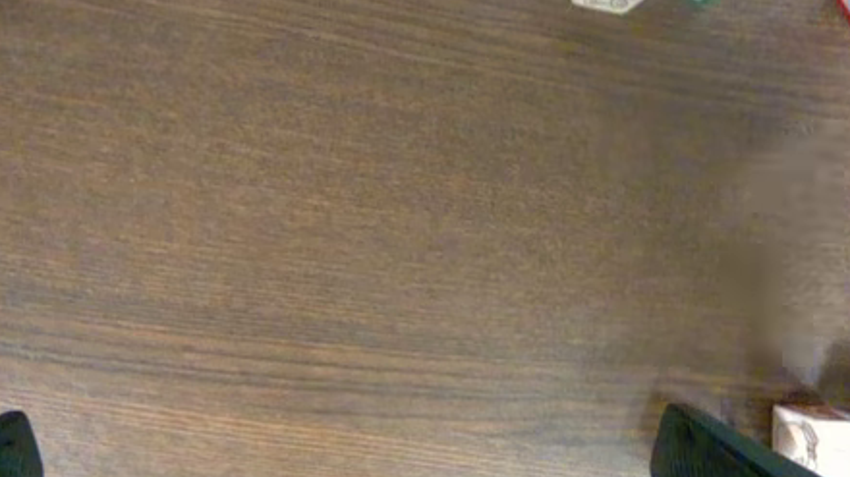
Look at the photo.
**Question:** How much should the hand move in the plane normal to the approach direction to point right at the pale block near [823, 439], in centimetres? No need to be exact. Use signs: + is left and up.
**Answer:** (-21, -13)

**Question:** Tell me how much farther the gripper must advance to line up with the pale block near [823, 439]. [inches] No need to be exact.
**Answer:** 5

